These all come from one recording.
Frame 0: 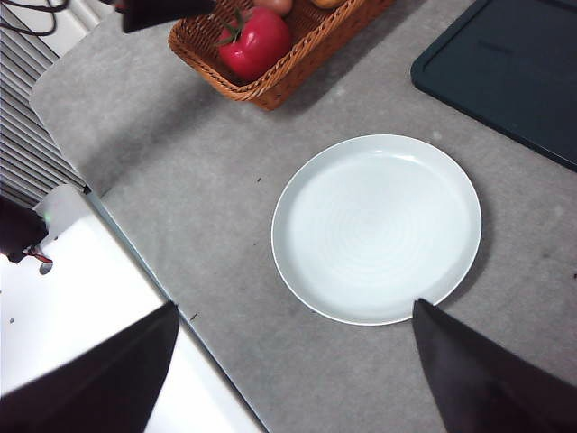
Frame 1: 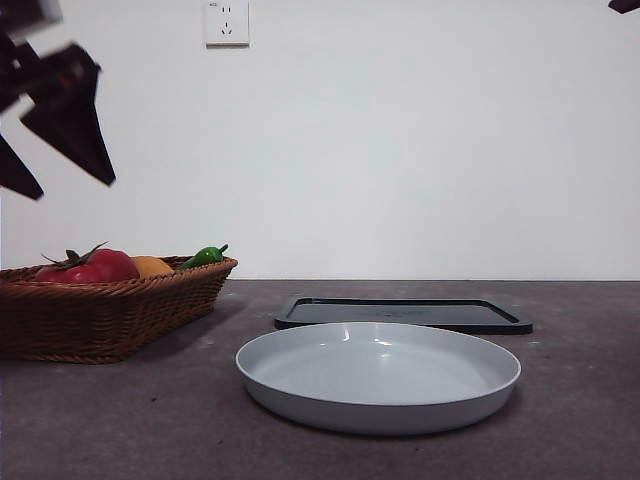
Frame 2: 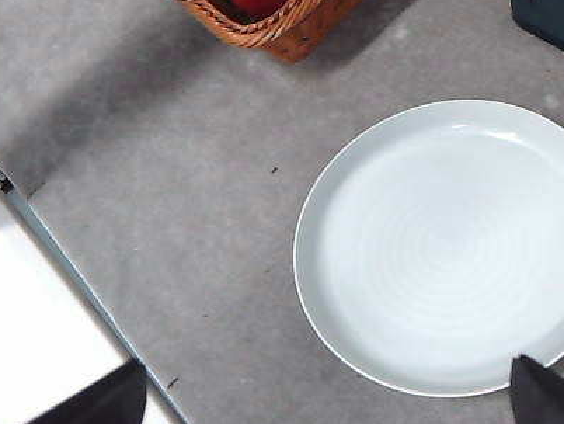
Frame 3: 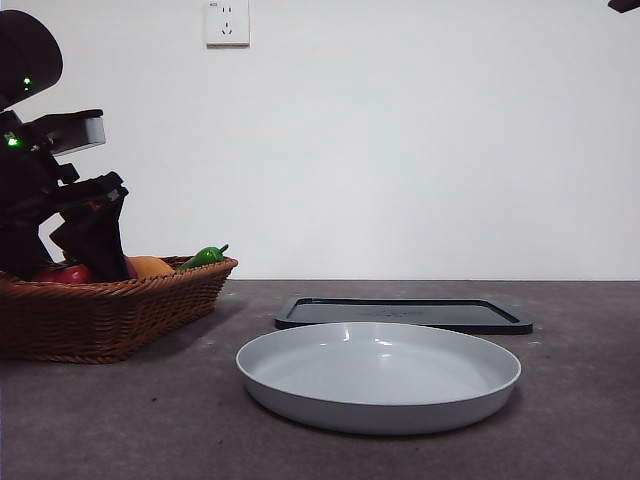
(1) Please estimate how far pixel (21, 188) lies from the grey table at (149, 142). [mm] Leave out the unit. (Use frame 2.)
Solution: 120
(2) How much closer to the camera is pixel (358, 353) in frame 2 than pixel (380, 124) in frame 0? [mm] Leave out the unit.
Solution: 71
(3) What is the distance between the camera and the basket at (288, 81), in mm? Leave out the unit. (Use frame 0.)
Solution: 457
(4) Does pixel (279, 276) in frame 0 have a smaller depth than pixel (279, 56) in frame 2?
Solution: Yep.
